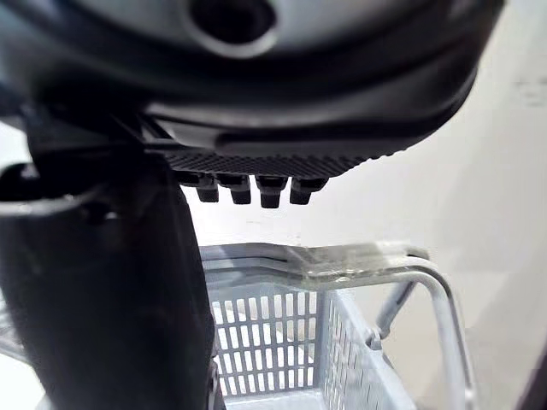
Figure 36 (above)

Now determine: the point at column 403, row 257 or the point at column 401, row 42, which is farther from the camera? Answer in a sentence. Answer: Measured from the camera, the farther of the point at column 403, row 257 and the point at column 401, row 42 is the point at column 403, row 257.
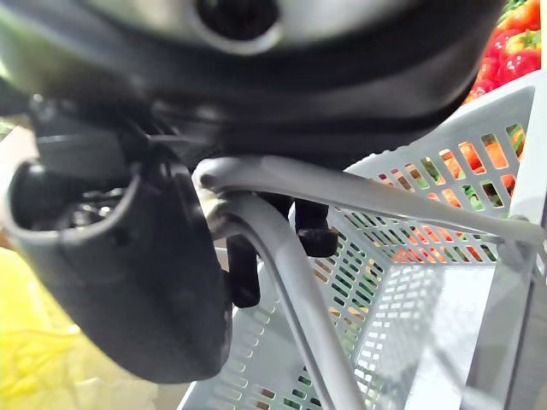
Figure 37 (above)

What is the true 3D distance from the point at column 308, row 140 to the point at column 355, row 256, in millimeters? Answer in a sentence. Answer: The direct distance between the point at column 308, row 140 and the point at column 355, row 256 works out to 328 mm.
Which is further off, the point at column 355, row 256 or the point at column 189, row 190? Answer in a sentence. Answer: For the point at column 355, row 256 versus the point at column 189, row 190, the deeper object is the point at column 355, row 256.
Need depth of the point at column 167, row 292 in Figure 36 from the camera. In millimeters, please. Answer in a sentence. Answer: Relative to the camera, the point at column 167, row 292 in Figure 36 sits at a depth of 67 mm.
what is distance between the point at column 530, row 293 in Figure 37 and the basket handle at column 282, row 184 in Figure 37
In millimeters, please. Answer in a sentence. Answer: Going straight from the point at column 530, row 293 in Figure 37 to the basket handle at column 282, row 184 in Figure 37 covers 120 mm.
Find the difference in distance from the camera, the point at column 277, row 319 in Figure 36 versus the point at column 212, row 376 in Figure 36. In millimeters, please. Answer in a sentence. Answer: The point at column 277, row 319 in Figure 36 is farther from the camera than the point at column 212, row 376 in Figure 36 by 261 mm.
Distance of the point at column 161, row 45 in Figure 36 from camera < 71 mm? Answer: Yes
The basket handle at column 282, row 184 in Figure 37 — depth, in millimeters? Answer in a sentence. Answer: By my estimate, the basket handle at column 282, row 184 in Figure 37 is 68 mm from the camera.
